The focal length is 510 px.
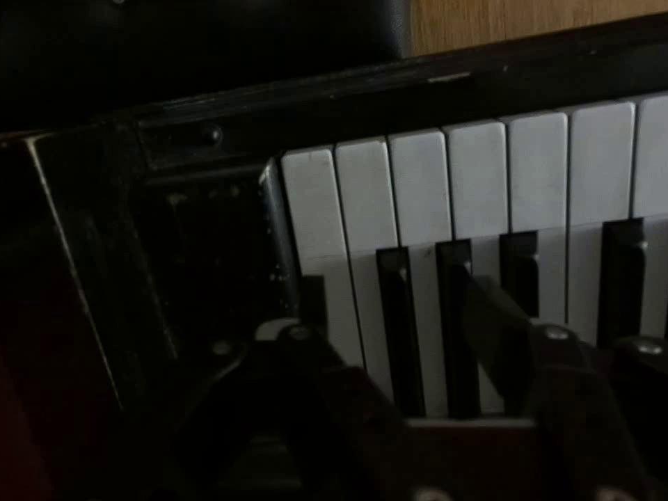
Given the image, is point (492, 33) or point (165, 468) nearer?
point (165, 468)

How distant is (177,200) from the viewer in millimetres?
214

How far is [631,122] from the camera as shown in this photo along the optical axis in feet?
0.677

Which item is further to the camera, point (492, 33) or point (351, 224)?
point (492, 33)

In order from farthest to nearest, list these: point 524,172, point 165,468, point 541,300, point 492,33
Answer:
point 492,33 > point 541,300 > point 524,172 > point 165,468

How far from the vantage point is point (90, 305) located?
18.0cm

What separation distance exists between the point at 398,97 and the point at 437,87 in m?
0.017

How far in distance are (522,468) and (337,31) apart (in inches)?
16.96

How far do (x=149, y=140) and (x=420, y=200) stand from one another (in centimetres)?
12.7

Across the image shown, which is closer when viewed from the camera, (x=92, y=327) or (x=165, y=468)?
(x=165, y=468)

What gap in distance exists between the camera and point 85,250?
0.597 ft

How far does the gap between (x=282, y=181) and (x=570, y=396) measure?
0.151 m

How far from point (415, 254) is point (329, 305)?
1.85 inches

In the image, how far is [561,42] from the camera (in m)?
0.224

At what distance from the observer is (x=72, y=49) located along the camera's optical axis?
46.6cm

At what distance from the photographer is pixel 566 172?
21.5 centimetres

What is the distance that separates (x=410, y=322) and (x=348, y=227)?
53mm

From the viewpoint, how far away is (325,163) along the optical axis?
21.7cm

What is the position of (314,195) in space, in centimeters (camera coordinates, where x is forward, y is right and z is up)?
(22.2, -0.9, 2.4)

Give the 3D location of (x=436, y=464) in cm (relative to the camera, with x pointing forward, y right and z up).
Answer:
(7.6, 1.5, -3.1)

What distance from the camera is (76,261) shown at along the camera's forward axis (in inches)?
6.92

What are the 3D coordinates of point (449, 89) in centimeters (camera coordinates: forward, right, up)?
(22.0, 4.9, 6.8)

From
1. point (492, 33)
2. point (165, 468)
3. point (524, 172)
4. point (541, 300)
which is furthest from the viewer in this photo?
point (492, 33)
